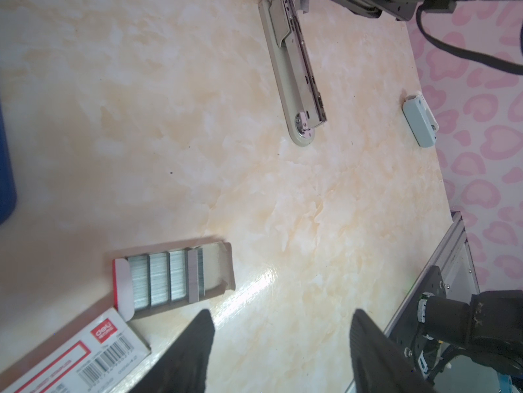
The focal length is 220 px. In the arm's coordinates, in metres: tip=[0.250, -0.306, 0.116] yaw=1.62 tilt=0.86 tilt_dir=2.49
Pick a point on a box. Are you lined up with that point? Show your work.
Box: at (91, 362)
Where the gripper would land if it went straight down: (201, 281)
Gap right in the image ≈ -0.064 m
Gap up in the image ≈ -0.035 m
Image right, in the arm's axes = (cos(yaw), sin(yaw)) = (cos(1.62), sin(1.62)) = (-0.049, 0.999)
Image up, in the arm's axes = (-sin(yaw), cos(yaw)) = (-0.999, -0.049)
Move = gap right × image right + gap up × image up = -0.064 × (-0.049, 0.999) + (-0.035) × (-0.999, -0.049) = (0.038, -0.062) m
New position = tip + move = (0.250, -0.306) + (0.038, -0.062) = (0.288, -0.368) m
Length of the move = √(0.038² + (-0.062)²) = 0.073 m
Lined up (within 0.02 m)? 0.073 ≥ 0.02, so no
